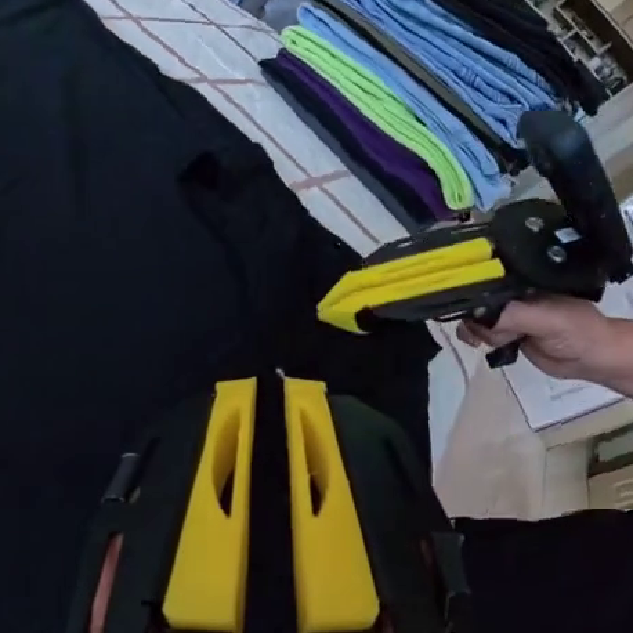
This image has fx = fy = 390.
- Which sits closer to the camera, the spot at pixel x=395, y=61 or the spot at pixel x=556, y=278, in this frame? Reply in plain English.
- The spot at pixel x=556, y=278 is nearer.
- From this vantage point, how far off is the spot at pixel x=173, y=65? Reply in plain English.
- Roughly 45.7 cm.
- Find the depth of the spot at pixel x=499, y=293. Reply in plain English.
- Approximately 18.6 cm.
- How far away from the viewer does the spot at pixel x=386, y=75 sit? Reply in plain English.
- About 53.3 cm.
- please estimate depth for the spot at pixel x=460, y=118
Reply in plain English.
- Close to 51.6 cm.
